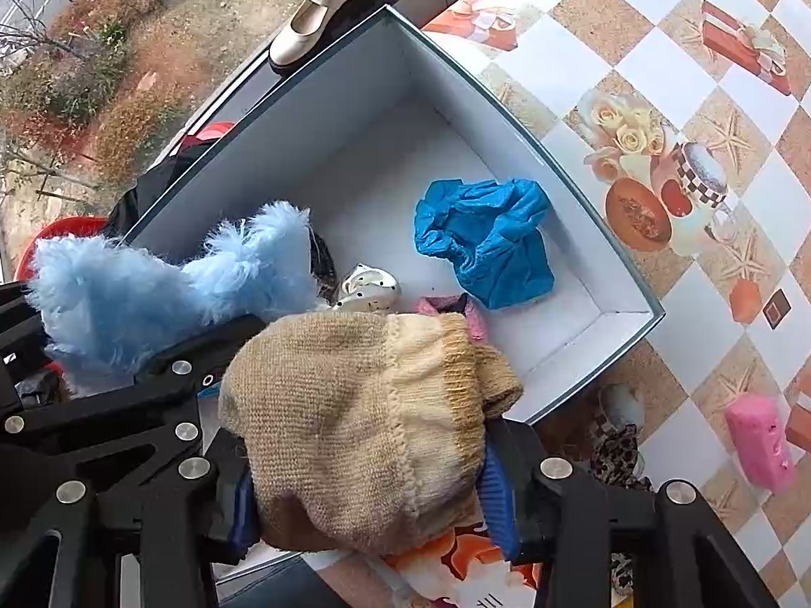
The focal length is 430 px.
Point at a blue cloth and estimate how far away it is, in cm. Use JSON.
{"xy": [489, 252], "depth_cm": 20.9}
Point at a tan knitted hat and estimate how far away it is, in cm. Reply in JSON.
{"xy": [357, 416], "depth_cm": 8.7}
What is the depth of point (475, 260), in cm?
22.8
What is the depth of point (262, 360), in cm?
9.1
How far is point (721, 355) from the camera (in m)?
0.218
